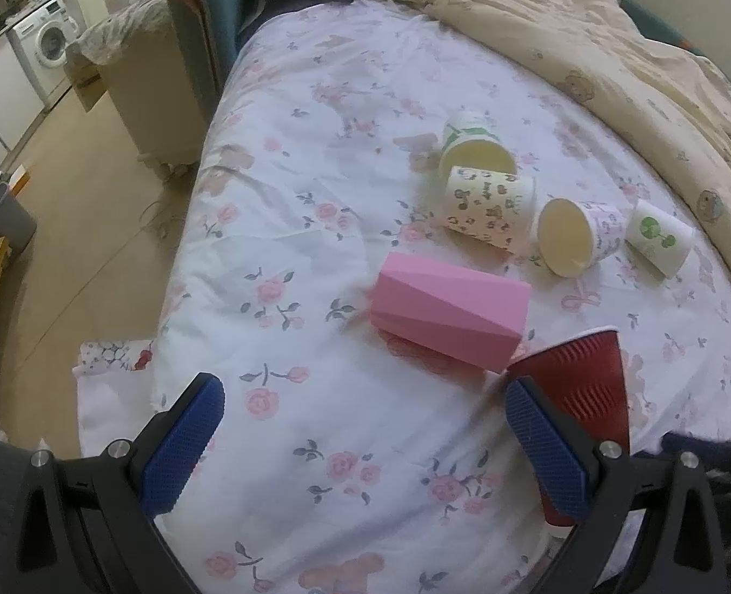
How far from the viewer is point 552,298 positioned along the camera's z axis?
258mm

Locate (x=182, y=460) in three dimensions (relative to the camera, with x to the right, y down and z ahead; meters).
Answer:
(-0.052, 0.048, 0.077)

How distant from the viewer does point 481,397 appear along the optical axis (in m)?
0.216

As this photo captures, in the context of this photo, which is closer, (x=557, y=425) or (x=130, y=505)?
(x=130, y=505)

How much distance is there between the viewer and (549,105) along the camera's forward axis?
38.9 centimetres

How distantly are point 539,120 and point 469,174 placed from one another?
0.863 ft

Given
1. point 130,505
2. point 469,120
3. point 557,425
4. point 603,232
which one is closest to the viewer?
point 130,505

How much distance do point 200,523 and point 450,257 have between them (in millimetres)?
264

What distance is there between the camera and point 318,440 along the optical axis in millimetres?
189

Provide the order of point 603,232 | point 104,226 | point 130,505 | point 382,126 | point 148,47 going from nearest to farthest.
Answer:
point 130,505
point 603,232
point 382,126
point 148,47
point 104,226

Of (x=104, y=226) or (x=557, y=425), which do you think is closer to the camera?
(x=557, y=425)

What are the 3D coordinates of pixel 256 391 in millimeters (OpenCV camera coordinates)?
(-68, 60, 196)

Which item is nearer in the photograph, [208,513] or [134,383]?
[208,513]

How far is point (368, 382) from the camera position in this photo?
0.213 m

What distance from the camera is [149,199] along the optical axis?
2.807 feet

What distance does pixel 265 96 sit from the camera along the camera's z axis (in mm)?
322

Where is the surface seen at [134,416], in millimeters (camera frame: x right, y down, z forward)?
(-425, 227, 480)

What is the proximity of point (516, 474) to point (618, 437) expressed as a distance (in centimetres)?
7.7

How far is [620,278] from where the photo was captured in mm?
271

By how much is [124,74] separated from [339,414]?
2.711 feet

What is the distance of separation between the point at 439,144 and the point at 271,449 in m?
0.323

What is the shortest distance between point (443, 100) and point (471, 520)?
0.442m

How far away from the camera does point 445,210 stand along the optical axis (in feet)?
0.812
